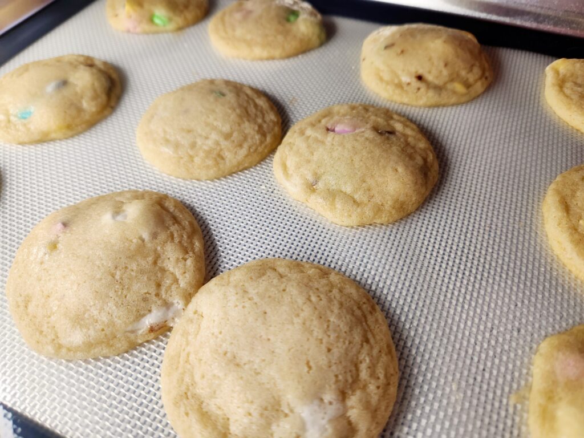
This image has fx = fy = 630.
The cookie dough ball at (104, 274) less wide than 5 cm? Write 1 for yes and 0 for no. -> 0
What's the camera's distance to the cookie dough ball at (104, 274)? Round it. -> ~22 cm.
